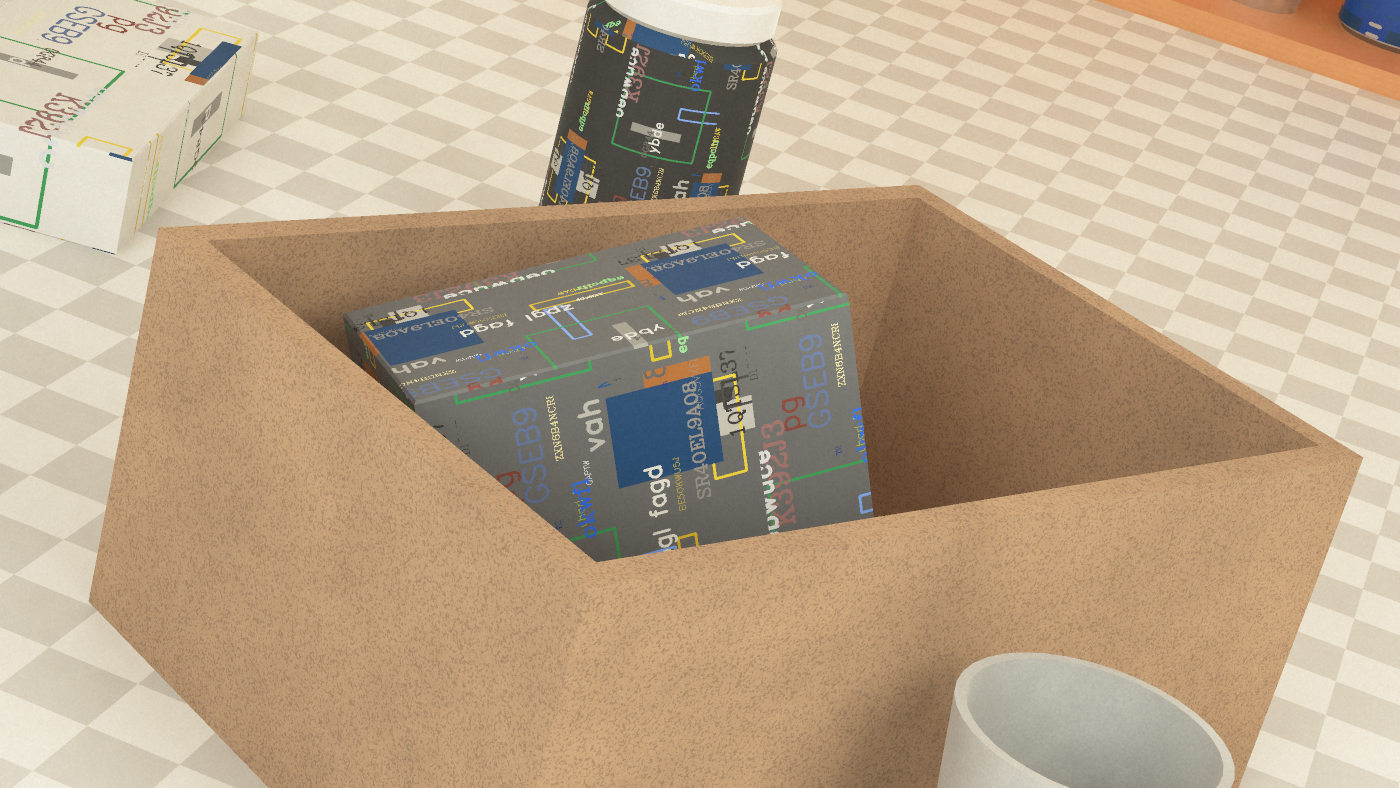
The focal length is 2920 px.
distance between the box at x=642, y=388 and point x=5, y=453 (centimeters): 25
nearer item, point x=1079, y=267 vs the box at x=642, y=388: box at x=642, y=388
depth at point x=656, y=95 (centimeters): 105
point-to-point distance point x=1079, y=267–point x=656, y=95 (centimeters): 35
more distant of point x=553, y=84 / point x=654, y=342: point x=553, y=84
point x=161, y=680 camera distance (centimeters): 82
